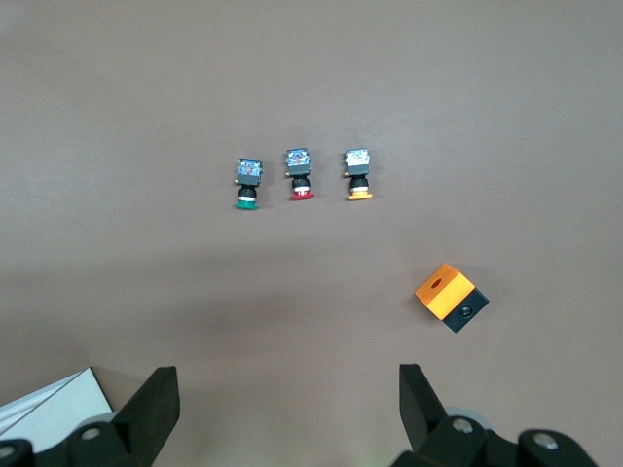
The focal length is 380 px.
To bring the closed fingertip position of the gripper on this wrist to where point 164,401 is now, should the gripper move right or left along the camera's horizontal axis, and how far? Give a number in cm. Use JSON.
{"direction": "left", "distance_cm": 4.4}

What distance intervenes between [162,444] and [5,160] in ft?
2.295

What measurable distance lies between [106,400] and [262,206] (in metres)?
0.452

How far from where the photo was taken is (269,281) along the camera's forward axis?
640 millimetres

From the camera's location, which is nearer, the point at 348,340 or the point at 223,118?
the point at 223,118

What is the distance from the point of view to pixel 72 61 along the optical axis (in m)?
0.599

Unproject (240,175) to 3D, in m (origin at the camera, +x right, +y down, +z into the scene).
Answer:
(-0.113, -0.092, 0.585)

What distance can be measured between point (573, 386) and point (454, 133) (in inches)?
19.19

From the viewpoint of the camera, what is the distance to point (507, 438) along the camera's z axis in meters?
0.668

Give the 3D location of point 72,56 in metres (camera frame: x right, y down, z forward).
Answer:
(-0.387, -0.286, 0.597)

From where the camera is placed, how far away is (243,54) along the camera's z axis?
1.937ft

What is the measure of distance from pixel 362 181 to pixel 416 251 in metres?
0.150

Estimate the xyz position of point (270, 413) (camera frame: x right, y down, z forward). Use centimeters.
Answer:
(-7.9, 32.1, 67.2)

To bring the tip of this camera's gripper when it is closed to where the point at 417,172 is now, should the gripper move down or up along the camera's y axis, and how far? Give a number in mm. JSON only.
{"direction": "up", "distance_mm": 161}

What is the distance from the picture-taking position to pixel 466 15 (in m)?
0.575

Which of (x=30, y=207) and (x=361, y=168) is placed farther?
(x=30, y=207)

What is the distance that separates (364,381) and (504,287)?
289 mm

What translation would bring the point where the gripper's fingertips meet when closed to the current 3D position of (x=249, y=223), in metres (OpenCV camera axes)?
(-0.096, -0.079, 0.463)

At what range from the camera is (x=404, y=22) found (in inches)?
22.76

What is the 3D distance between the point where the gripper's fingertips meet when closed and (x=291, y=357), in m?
0.517

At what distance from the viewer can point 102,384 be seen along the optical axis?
67.1 centimetres

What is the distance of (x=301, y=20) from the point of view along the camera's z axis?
1.908 ft

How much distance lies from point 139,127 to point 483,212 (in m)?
0.578

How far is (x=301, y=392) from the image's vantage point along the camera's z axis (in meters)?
0.665
